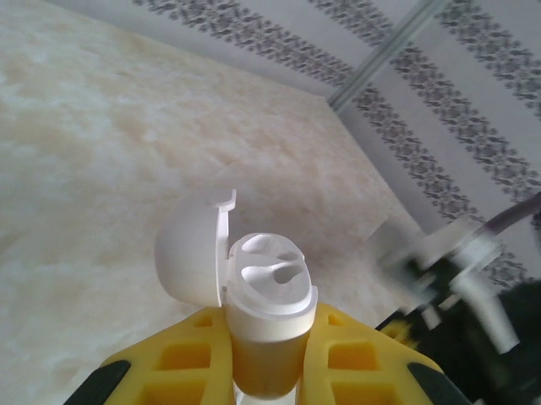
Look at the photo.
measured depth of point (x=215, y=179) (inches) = 16.3
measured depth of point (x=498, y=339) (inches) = 7.0
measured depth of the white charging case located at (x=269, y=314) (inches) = 2.7
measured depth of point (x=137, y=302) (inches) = 10.3
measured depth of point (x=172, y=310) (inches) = 10.9
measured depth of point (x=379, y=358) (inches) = 2.6
